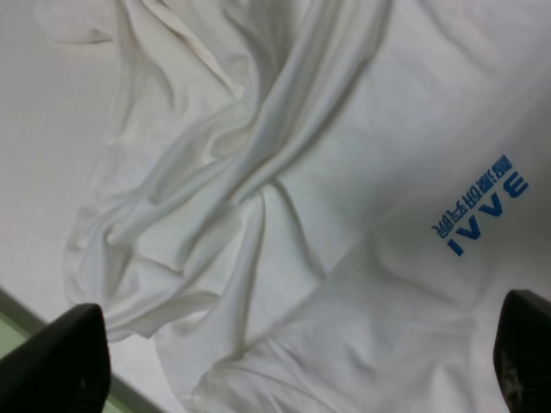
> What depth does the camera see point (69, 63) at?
Roughly 11.7 inches
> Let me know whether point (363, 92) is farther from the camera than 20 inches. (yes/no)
No
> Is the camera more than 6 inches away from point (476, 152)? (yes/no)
Yes
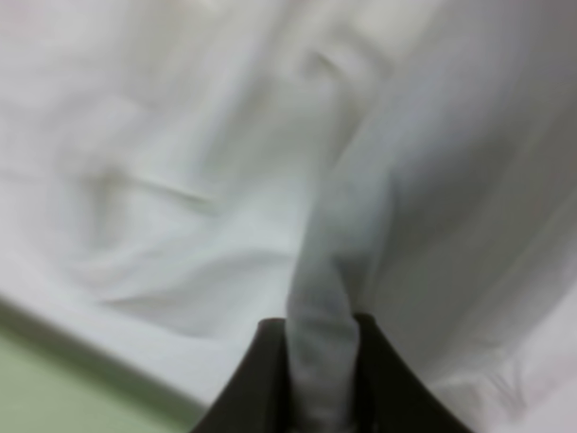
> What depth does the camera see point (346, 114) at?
Roughly 6.8 inches
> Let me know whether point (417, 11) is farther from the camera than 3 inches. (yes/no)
Yes
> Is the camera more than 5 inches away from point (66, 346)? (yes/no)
Yes
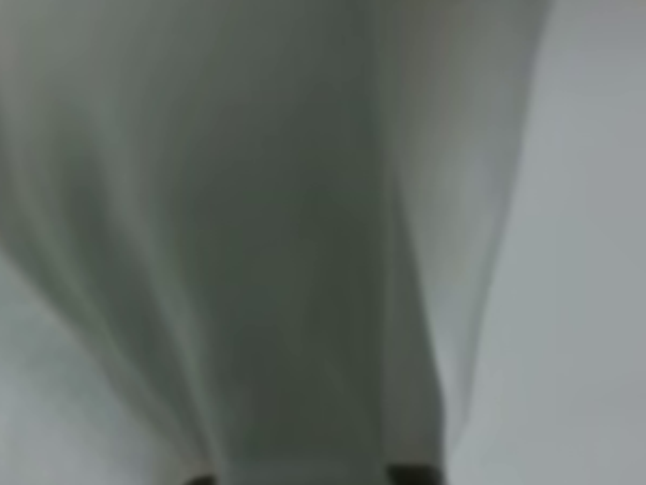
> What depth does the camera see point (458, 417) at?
Roughly 10.3 inches
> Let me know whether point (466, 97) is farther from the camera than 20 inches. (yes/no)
No
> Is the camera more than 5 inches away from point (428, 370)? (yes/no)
Yes
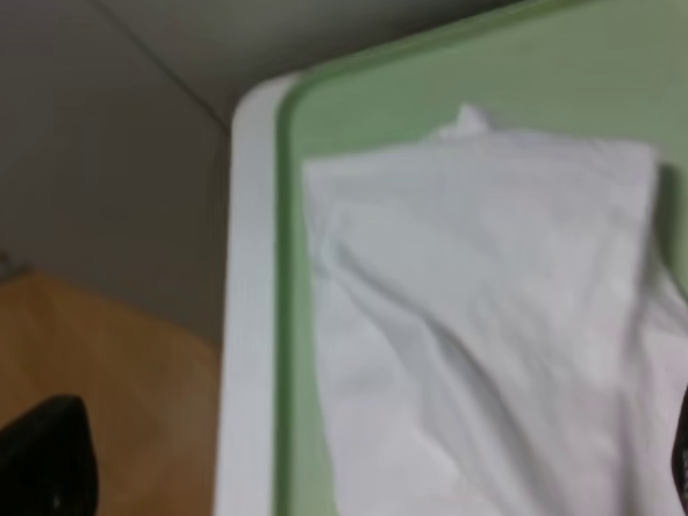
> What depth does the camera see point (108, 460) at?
Roughly 55.8 inches
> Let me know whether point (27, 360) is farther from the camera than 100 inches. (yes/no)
No
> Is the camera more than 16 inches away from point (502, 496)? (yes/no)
No
